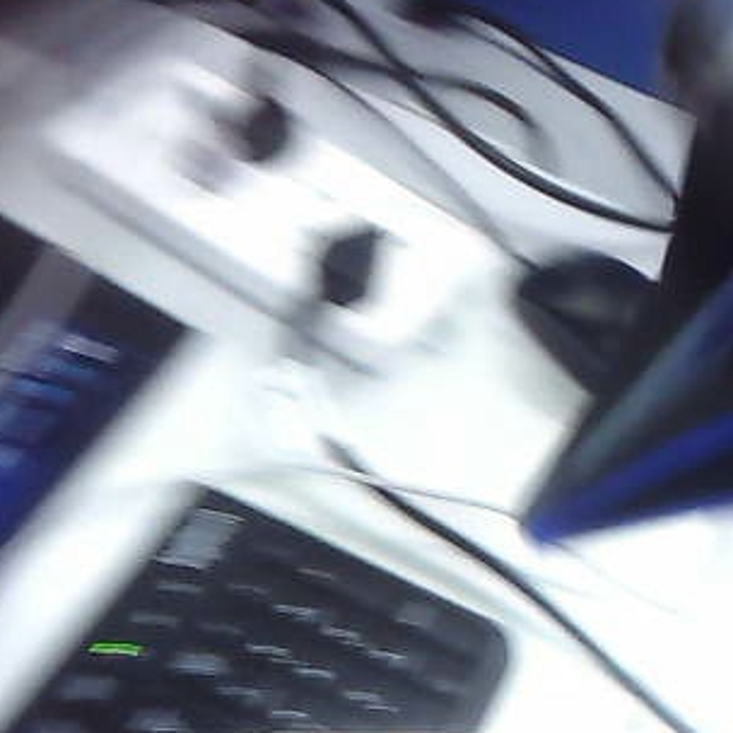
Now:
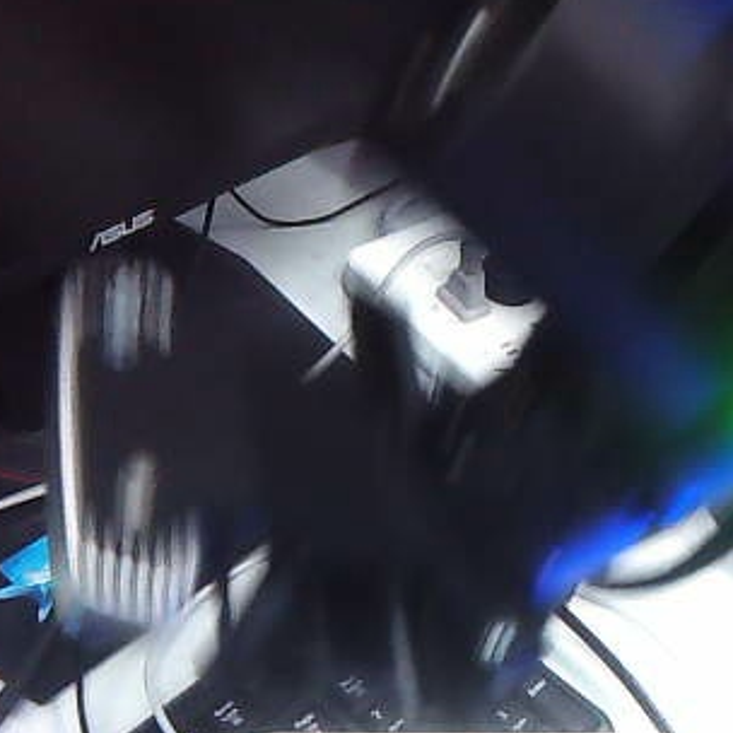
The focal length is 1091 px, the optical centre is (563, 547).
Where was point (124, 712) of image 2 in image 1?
out of view
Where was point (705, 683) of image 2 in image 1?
[600, 561]
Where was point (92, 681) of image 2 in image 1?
out of view
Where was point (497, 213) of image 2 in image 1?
moved
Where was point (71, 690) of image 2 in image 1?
out of view
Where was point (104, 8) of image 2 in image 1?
out of view
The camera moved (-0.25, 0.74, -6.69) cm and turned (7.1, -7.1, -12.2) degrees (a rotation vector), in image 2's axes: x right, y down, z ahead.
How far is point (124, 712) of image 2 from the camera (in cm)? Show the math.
In image 1: out of view, so can't triangulate
Estimated depth: about 46.0 cm
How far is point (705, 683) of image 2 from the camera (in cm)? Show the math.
In image 1: (600, 561)
Lens distortion: small
Corrected for the turn = (600, 561) rotated by (-7.1, 7.1, 12.2) degrees = (718, 720)
Parallax in y = 720 - 683 = 37 px
Pixels from centre = 720 - 547 = 173 px
Depth = (focal length * move down - pixels from centre * move ahead) / parallax = (1091 * 0.74 - 173 * (-6.69)) / 37 = (807.34 - (-1157.37)) / 37 = 1964.71 / 37 = 53.1 cm
